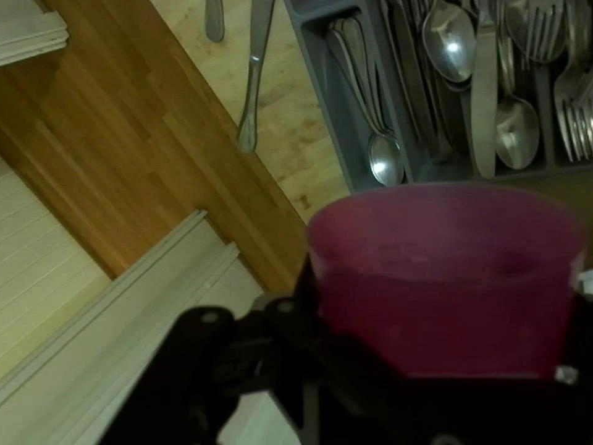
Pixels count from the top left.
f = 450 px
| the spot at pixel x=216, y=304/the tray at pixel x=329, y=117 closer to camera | The tray at pixel x=329, y=117 |
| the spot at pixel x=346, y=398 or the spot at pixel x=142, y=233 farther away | The spot at pixel x=142, y=233 |
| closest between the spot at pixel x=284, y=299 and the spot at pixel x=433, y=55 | The spot at pixel x=284, y=299 |
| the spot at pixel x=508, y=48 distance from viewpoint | 356 mm |
